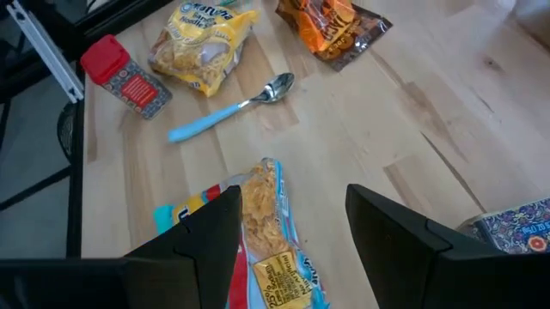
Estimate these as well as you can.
From the camera's point of view, which is nearer: point x=504, y=31 or point x=543, y=201? Reply in plain English.
=> Point x=543, y=201.
Is point x=156, y=15 located more distant from the camera compared to point x=312, y=221? Return a boolean.
=> true
What's the camera depth reading for point x=48, y=126? Roughly is fine. Reply in plain English.
=> The camera is 188 centimeters from point x=48, y=126.
From point x=254, y=178, how far is point x=543, y=201? Roughly is fine. Reply in plain English.
=> Straight line: 18 centimeters.
Quick one: depth of point x=483, y=205? Roughly is fine. Reply in plain English.
=> 20 centimeters, roughly.
Point x=254, y=178 — depth? Roughly is fine. Reply in plain English.
=> That's 23 centimeters.
Distance between point x=312, y=221 and point x=48, y=126 please
Roughly is fine. Reply in plain English.
=> ~228 centimeters
